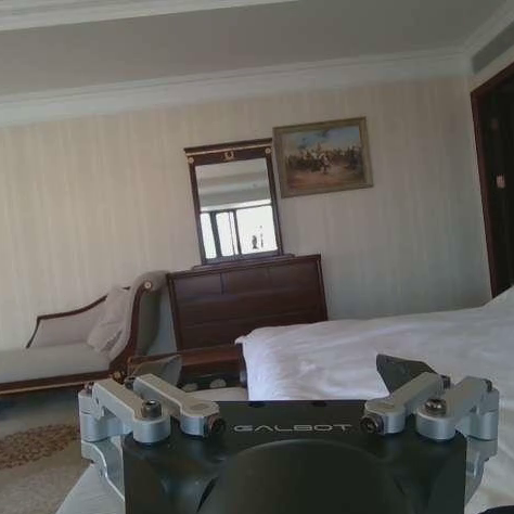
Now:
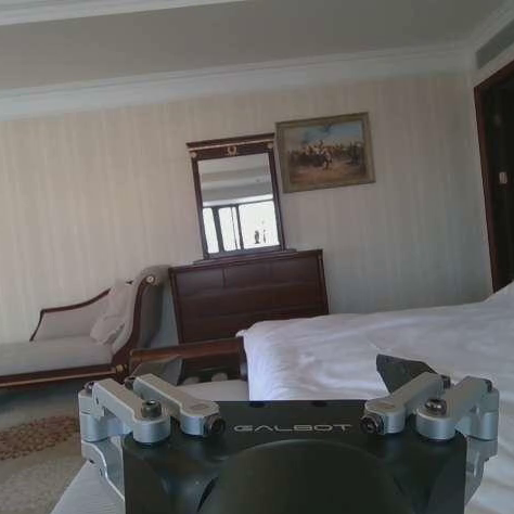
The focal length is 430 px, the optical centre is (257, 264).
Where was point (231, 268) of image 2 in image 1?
[229, 273]
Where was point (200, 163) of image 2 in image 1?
[197, 168]
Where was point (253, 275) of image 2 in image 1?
[251, 281]
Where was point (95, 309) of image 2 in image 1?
[92, 316]
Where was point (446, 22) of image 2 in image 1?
[442, 27]
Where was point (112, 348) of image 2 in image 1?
[109, 355]
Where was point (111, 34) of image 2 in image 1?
[108, 39]
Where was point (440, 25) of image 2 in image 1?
[437, 30]
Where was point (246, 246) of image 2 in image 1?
[244, 251]
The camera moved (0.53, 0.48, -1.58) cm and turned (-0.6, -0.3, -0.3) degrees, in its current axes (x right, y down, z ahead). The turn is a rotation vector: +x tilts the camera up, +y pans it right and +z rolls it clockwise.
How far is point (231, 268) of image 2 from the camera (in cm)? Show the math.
Match in image 1: (229, 273)
Lens distortion: small
Without the rotation = (229, 273) rotated by (0.6, 0.3, 0.3) degrees = (231, 268)
Shift in x = 231 - 231 = 0 px, too small to triangulate
Depth ≈ 319.7 cm
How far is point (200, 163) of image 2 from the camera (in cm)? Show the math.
Match in image 1: (197, 168)
Lens distortion: small
Without the rotation = (197, 168) rotated by (0.6, 0.3, 0.3) degrees = (200, 163)
Shift in x = 200 - 200 = 0 px, too small to triangulate
Depth ≈ 360.3 cm
